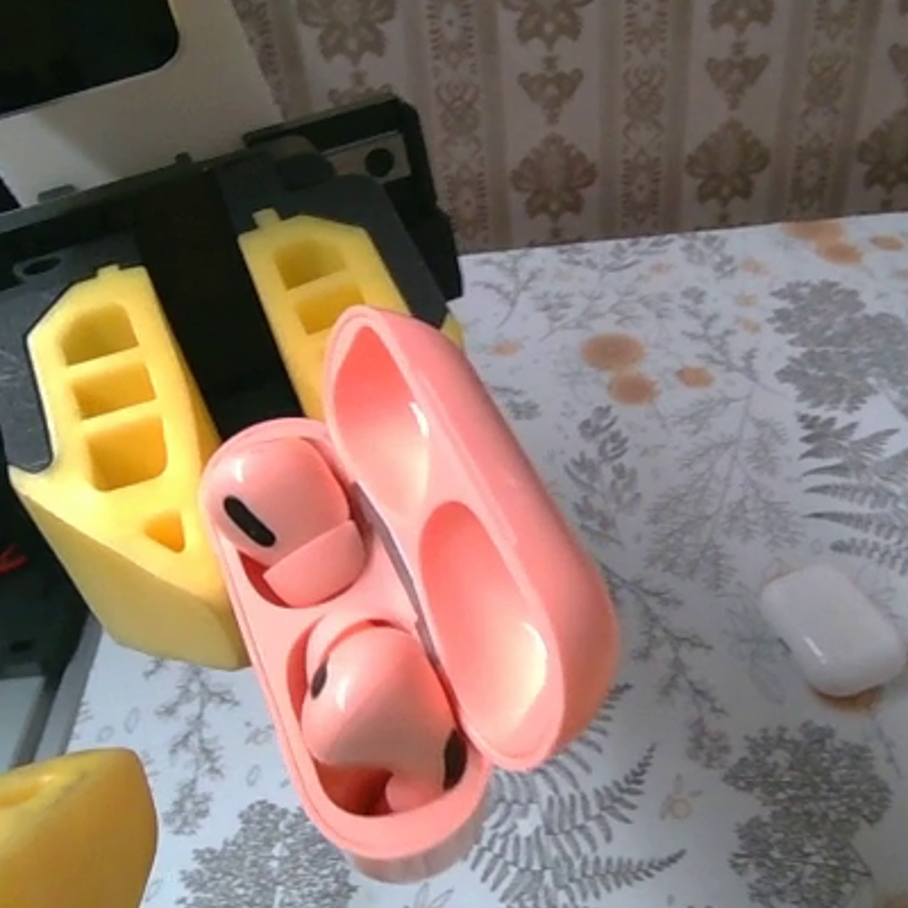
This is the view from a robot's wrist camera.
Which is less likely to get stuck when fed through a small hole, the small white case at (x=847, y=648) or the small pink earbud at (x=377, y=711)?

The small pink earbud

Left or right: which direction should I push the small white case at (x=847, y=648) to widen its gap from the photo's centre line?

Right

